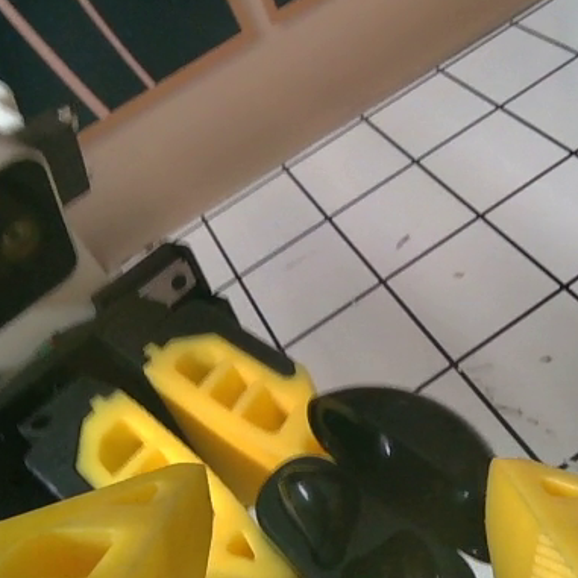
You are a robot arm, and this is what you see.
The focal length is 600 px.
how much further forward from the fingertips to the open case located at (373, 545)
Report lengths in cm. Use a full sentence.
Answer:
Moving straight along its axis, the tool tip reaches the level of the open case located at (373, 545) after 0.9 cm.
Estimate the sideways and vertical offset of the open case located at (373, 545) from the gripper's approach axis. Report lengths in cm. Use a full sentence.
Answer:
The sideways and vertical offset from the gripper's axis to the open case located at (373, 545) is 0.5 cm right and 2.2 cm down.
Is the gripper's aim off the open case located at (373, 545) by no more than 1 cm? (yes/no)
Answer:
no
